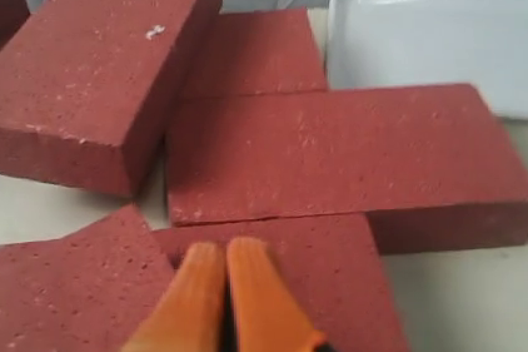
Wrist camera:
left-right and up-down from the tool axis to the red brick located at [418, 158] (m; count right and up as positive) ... [0.129, -0.095]
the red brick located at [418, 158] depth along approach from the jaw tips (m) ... 0.278
